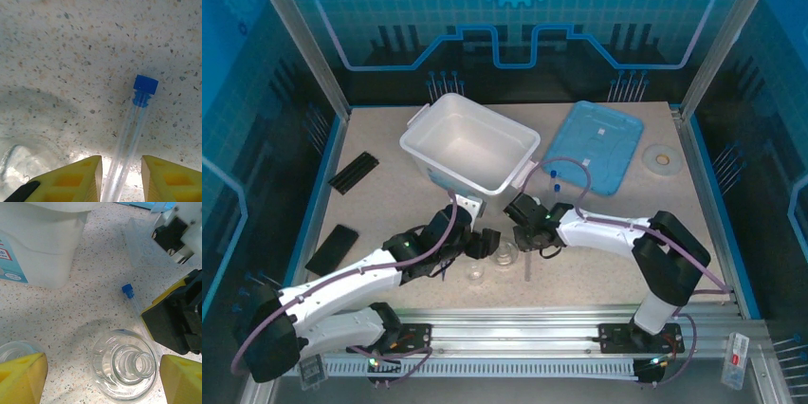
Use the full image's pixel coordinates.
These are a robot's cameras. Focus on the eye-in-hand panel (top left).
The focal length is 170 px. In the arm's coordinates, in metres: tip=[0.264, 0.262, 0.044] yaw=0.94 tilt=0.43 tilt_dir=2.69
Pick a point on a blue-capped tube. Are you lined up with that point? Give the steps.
Blue-capped tube: at (130, 126)
Going straight down, the gripper lands at: (124, 146)
Offset right in the image: about 0.004 m
Offset up in the image: about 0.015 m
Image right, in the arm's axes = (cos(yaw), sin(yaw)) = (cos(0.94), sin(0.94)) = (0.590, 0.808)
Image up, in the arm's axes = (-sin(yaw), cos(yaw)) = (-0.808, 0.590)
Move = offset right * image right + offset up * image up = 0.004 * (0.590, 0.808) + 0.015 * (-0.808, 0.590) = (-0.010, 0.012) m
New position = tip + move = (0.264, 0.262) + (-0.010, 0.012) = (0.254, 0.274) m
Distance to move = sqrt((-0.010)^2 + 0.012^2) = 0.016 m
Lined up (within 0.02 m)? 0.016 < 0.02, so yes
